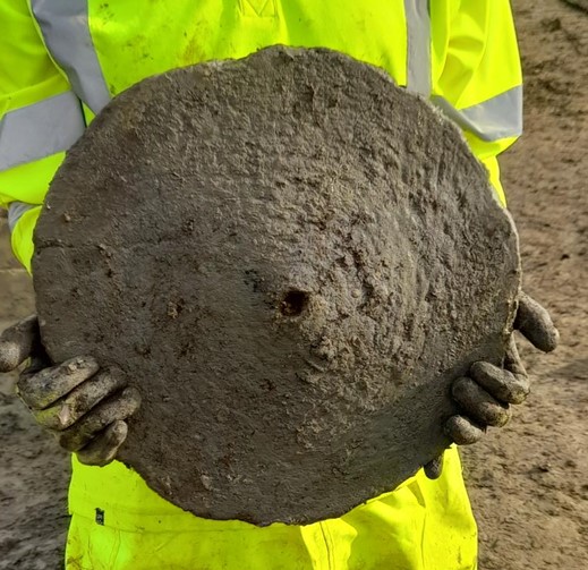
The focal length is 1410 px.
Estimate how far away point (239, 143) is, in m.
1.15
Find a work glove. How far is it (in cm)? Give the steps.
Location: (497, 383)
Endpoints: (429, 476), (545, 311)
Size in pixels = √((545 - 429)² + (476 - 311)²) = 202 px
Real size ≈ 17.2 cm
Distance = focal length · real size / size in pixels = 1410 · 17.2 / 202 = 120.1 cm
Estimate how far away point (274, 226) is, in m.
1.15
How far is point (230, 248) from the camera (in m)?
1.15
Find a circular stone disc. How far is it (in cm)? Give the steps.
Location: (275, 279)
Endpoints: (133, 88), (418, 466)
Size in pixels = √((418 - 133)² + (466 - 88)²) = 473 px
Real size ≈ 39.2 cm
Distance = focal length · real size / size in pixels = 1410 · 39.2 / 473 = 116.9 cm
